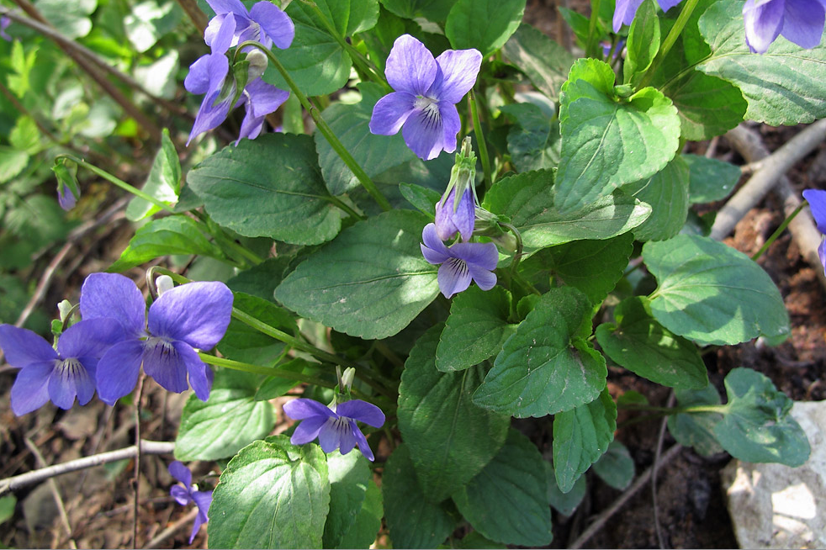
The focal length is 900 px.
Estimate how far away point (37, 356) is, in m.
0.127
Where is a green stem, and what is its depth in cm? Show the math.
Pixel: (323, 127)
Edges: (253, 40), (389, 208)
Apparent size = √((389 - 253)² + (208 - 40)²) = 216 px
True size ≈ 3.4 cm
Depth = focal length × true size / apparent size = 900 × 3.4 / 216 = 14.2 cm
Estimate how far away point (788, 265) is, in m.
0.207
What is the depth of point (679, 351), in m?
0.147
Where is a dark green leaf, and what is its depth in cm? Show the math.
Pixel: (445, 421)
Edges: (425, 333), (460, 486)
Apparent size = √((460 - 425)² + (486 - 333)²) = 157 px
True size ≈ 2.5 cm
Depth = focal length × true size / apparent size = 900 × 2.5 / 157 = 14.3 cm
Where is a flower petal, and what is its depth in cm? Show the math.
Pixel: (193, 313)
Edges: (149, 322), (231, 306)
Apparent size = √((231 - 149)² + (322 - 306)²) = 84 px
True size ≈ 1.1 cm
Depth = focal length × true size / apparent size = 900 × 1.1 / 84 = 11.8 cm
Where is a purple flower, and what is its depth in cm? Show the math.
Pixel: (156, 335)
Edges: (82, 321), (221, 335)
Apparent size = √((221 - 82)² + (335 - 321)²) = 140 px
True size ≈ 1.8 cm
Depth = focal length × true size / apparent size = 900 × 1.8 / 140 = 11.6 cm
